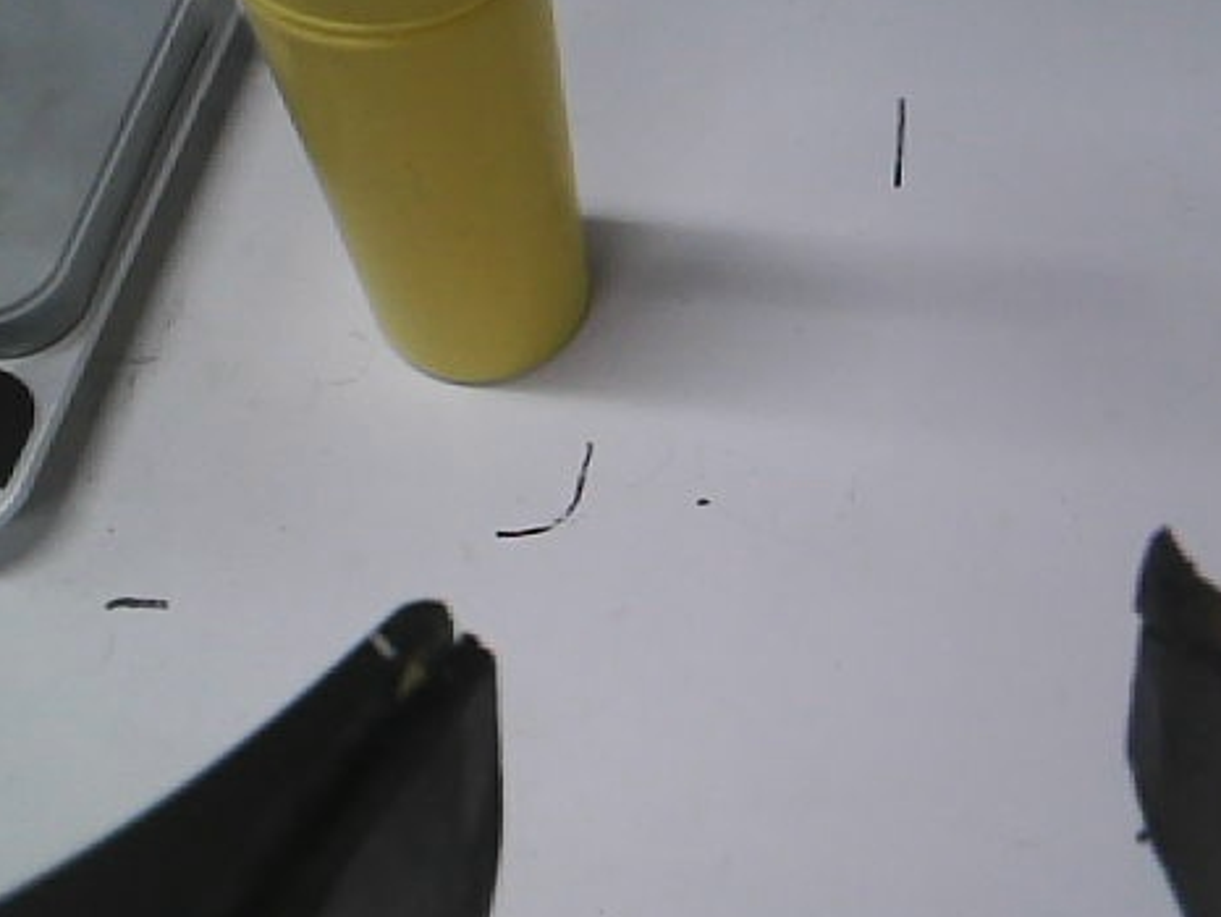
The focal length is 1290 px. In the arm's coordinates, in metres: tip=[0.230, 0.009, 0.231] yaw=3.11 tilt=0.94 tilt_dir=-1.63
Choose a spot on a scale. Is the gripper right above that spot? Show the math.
Scale: at (98, 48)
Going straight down, the gripper lands: below the image
Offset right in the image ≈ -0.199 m
Offset up in the image ≈ 0.243 m
Image right, in the arm's axes = (cos(yaw), sin(yaw)) = (cos(3.11), sin(3.11)) = (-1.000, 0.032)
Image up, in the arm's axes = (-sin(yaw), cos(yaw)) = (-0.032, -1.000)
Move = offset right × image right + offset up × image up = -0.199 × (-1.000, 0.032) + 0.243 × (-0.032, -1.000) = (0.191, -0.249) m
Goal = tip + move = (0.230, 0.009) + (0.191, -0.249) = (0.421, -0.240) m
Distance to move = √(0.191² + (-0.249)²) = 0.314 m
Lined up (within 0.02 m)? 0.314 ≥ 0.02, so no
